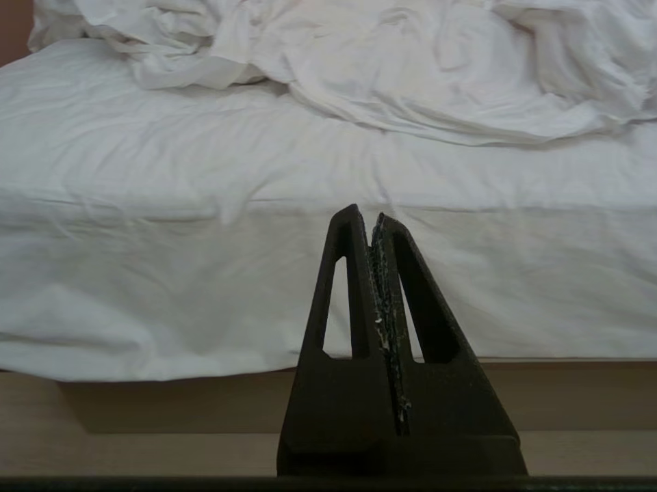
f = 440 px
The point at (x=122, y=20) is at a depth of seventy-one centimetres.
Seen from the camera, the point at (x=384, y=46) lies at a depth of sixty-one centimetres.
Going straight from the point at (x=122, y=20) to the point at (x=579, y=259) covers seventy-five centimetres.
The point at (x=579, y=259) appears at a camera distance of forty-eight centimetres.
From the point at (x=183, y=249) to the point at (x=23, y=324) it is twenty-three centimetres.
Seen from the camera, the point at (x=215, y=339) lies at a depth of fifty-five centimetres.
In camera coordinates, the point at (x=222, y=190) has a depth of forty-eight centimetres.
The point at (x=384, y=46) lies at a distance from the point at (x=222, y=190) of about thirty-two centimetres.
